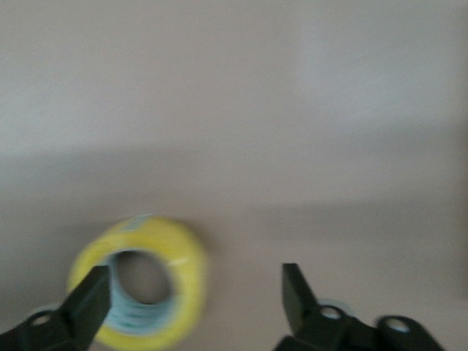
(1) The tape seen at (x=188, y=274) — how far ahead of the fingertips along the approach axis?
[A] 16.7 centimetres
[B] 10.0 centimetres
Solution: B
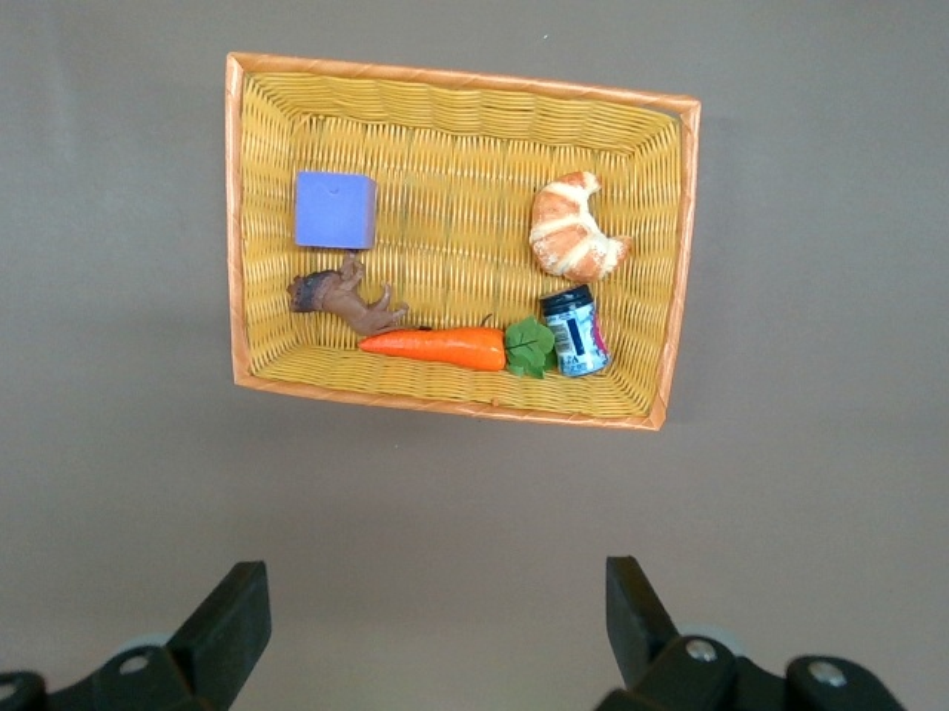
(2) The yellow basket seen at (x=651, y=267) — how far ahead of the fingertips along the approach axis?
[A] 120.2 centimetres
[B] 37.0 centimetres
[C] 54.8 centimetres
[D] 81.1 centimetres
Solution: B
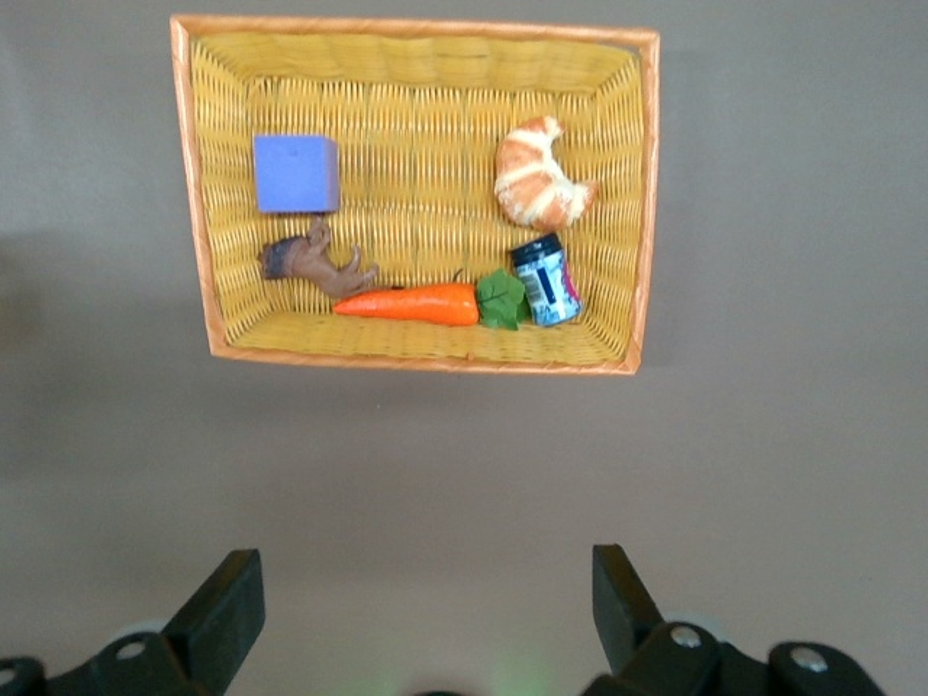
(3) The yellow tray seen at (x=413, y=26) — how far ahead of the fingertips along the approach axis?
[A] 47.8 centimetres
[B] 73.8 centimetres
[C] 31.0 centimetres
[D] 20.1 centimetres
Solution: C
